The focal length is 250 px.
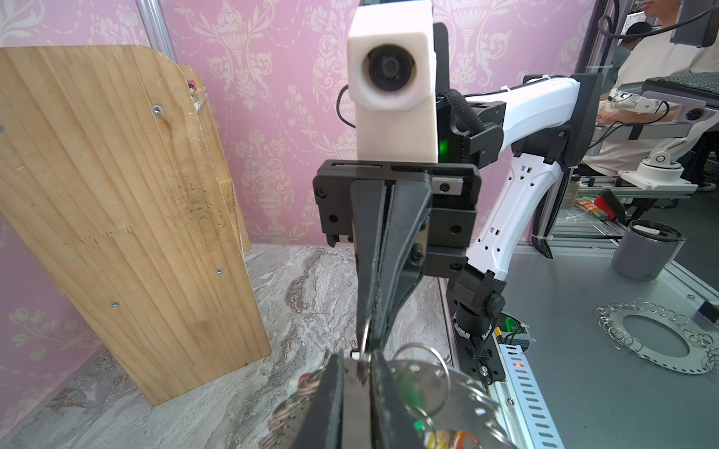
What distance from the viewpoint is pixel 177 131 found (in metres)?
0.294

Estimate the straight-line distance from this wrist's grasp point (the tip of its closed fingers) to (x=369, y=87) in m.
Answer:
0.106

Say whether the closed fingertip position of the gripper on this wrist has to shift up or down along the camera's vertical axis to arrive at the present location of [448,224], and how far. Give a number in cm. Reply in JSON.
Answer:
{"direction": "up", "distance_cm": 4.8}

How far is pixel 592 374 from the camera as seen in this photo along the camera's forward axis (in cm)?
42.4

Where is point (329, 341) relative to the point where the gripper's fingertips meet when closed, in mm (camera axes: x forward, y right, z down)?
(416, -54, 178)

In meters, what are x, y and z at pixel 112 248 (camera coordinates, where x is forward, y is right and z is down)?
(0.311, -0.301, 0.033)

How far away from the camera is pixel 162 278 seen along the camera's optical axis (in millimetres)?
350

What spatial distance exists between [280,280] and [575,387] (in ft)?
2.051

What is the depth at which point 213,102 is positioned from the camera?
70.8 centimetres

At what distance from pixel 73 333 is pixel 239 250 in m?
0.435

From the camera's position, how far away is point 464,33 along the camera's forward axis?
1.808ft

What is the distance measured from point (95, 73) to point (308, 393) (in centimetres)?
38.4

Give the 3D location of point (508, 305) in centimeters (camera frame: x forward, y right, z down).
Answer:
(55.5, 33.5, 17.7)

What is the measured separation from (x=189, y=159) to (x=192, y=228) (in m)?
0.088

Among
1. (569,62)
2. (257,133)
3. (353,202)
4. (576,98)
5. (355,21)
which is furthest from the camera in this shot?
(257,133)

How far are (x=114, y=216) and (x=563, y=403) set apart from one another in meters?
0.674

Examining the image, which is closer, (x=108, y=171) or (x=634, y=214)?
(x=108, y=171)

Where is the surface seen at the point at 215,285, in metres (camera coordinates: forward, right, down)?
(0.388, -0.217, 0.094)

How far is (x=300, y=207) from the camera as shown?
2.691ft

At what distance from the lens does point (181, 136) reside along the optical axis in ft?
0.978

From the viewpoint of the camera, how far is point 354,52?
101 millimetres

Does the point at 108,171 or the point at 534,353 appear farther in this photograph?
the point at 534,353

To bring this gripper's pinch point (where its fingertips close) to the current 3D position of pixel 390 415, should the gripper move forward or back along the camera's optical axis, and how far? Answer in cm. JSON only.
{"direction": "back", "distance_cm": 3.0}

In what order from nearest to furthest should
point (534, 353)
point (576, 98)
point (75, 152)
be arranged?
point (75, 152) → point (576, 98) → point (534, 353)

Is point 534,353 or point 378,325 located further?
point 534,353

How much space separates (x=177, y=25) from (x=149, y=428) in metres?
0.811

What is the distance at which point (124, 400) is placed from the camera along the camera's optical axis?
1.430ft
